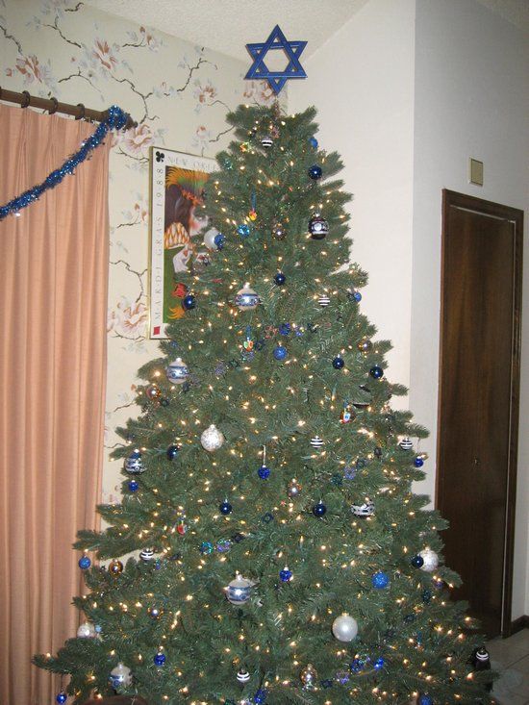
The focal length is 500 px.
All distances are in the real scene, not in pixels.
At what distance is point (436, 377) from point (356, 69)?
154 cm

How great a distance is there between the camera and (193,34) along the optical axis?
2.37m

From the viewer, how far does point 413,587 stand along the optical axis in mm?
1692

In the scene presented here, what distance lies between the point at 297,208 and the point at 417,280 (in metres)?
0.85

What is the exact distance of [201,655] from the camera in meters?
1.47

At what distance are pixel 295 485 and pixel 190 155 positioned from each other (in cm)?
172

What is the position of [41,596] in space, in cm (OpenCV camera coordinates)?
(-87, 95, 196)

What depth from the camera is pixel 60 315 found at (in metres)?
2.02

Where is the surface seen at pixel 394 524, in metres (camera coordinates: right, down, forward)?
(0.42, 0.56, 1.64)

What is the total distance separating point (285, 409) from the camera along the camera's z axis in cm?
142

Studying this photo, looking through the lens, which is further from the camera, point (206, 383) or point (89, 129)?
point (89, 129)

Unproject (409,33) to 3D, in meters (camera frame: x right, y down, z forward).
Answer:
(0.63, -1.40, 2.20)

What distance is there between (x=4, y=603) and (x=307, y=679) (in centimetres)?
120

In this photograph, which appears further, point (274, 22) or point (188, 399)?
point (274, 22)

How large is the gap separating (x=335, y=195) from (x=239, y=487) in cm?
98

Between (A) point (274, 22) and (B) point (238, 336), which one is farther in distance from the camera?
(A) point (274, 22)

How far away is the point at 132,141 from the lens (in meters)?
2.26

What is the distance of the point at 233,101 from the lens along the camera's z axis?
262cm

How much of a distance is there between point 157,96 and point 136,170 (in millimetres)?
375

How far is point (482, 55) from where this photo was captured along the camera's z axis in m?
2.47

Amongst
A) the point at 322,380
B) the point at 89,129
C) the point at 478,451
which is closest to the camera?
the point at 322,380

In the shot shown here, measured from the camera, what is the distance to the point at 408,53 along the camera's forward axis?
221cm

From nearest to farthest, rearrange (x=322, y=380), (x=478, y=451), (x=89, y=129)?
(x=322, y=380) < (x=89, y=129) < (x=478, y=451)
